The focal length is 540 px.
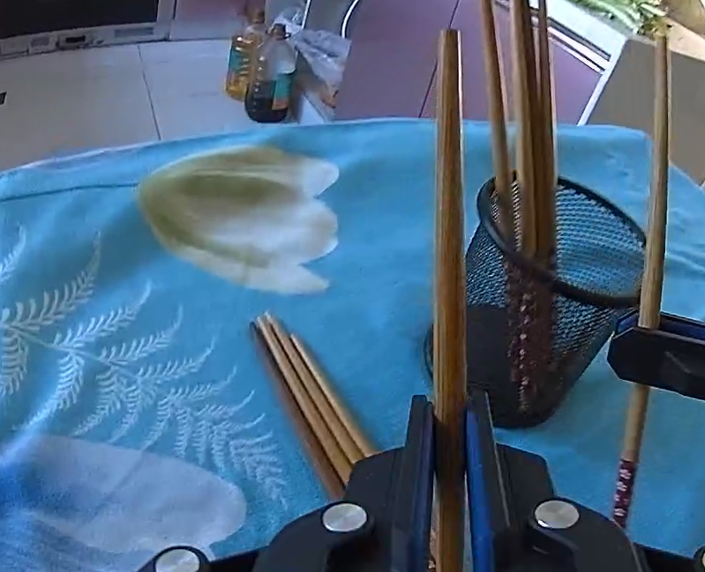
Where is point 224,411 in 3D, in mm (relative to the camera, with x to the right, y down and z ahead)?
(-57, 54, 229)

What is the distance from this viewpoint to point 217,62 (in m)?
2.070

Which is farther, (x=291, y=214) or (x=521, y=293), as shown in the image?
(x=291, y=214)

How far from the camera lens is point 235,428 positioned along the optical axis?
225mm

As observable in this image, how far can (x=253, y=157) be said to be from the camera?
34.3 centimetres

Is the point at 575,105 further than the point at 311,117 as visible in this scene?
No

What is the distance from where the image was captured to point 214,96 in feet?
6.153

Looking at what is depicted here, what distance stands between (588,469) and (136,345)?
22.5 centimetres

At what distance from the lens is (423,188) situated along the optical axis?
1.224 ft

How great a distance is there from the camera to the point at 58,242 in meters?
0.259

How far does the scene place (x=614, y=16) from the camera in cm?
73.7

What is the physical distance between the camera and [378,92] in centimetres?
134.6

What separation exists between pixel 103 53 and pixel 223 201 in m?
2.129

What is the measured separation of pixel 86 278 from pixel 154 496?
4.77 inches

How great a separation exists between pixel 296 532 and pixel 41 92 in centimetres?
211.5

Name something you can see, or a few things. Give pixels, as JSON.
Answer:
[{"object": "bamboo chopstick", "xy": [449, 250]}]

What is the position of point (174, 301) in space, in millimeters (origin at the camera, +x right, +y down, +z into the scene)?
(-90, 8, 264)

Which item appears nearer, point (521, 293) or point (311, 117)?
point (521, 293)
